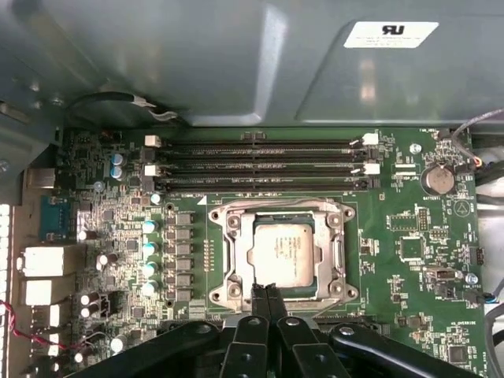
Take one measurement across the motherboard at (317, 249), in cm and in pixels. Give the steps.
True span ≈ 28.5 cm
Endpoints: (85, 246), (482, 252)
Apparent span = sqrt((482 - 85)^2 + (252 - 246)^2) = 397 px
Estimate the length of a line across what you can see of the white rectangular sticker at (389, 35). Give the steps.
True span ≈ 3.1 cm
Endpoints: (349, 35), (428, 35)
Apparent span = 428 - 349 = 79 px
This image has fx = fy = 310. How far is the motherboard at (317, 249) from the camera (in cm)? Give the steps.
Depth = focal length * true span / apparent span = 310 * 28.5 / 397 = 22.3 cm
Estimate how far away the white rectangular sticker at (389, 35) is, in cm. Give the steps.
Depth = focal length * true span / apparent span = 310 * 3.1 / 79 = 12.2 cm
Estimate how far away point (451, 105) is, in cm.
19.6
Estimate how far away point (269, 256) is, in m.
0.215
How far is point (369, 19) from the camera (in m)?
0.111
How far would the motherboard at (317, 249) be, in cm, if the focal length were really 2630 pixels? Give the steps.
Depth = focal length * true span / apparent span = 2630 * 28.5 / 397 = 188.8 cm
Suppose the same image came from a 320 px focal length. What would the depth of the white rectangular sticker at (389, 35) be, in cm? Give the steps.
Depth = focal length * true span / apparent span = 320 * 3.1 / 79 = 12.6 cm
